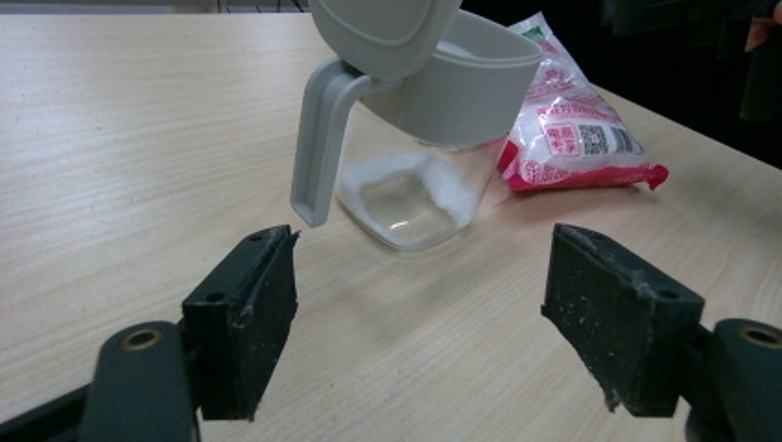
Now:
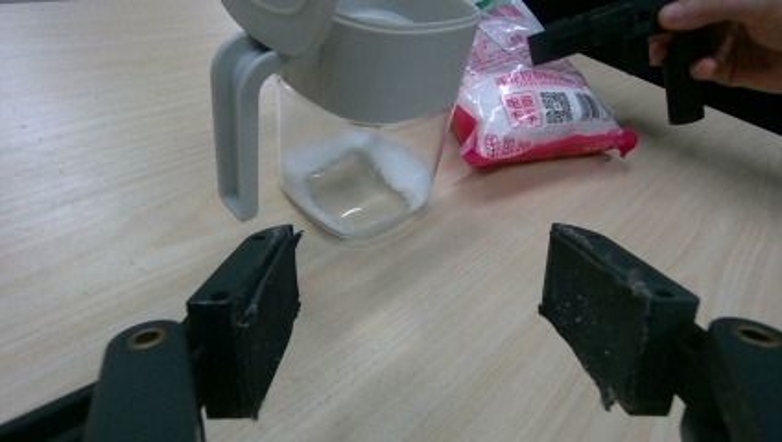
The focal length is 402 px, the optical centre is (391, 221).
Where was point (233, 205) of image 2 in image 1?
[303, 212]
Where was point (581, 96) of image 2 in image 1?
[616, 131]
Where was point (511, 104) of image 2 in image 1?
[552, 133]
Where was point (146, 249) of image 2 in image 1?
[217, 248]
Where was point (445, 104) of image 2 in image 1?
[505, 130]
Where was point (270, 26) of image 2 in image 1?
[367, 54]
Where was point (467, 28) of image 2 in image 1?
[532, 65]
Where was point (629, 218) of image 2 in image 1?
[660, 247]
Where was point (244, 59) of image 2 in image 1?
[335, 81]
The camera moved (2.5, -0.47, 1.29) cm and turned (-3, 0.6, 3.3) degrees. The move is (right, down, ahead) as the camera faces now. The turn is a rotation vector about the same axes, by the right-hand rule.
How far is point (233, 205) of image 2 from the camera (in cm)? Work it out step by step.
Match in image 1: (303, 212)
Lens distortion: small
Without the rotation = (303, 212) rotated by (3, -0.6, -3.3) degrees = (297, 196)
Parallax in x = 297 - 233 = 64 px
Pixels from centre = 297 - 391 = -94 px
Depth = (focal length × move right - pixels from centre × move ahead) / parallax = (402 × 2.5 - (-94) × 1.29) / 64 = (1005 - (-121.26)) / 64 = 1126.26 / 64 = 17.6 cm
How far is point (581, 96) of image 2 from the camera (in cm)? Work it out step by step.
Match in image 1: (616, 131)
Lens distortion: small
Without the rotation = (616, 131) rotated by (3, -0.6, -3.3) degrees = (607, 96)
Parallax in x = 607 - 581 = 26 px
Pixels from centre = 607 - 391 = 216 px
Depth = (focal length × move right - pixels from centre × move ahead) / parallax = (402 × 2.5 - 216 × 1.29) / 26 = (1005 - 278.64) / 26 = 726.36 / 26 = 27.9 cm
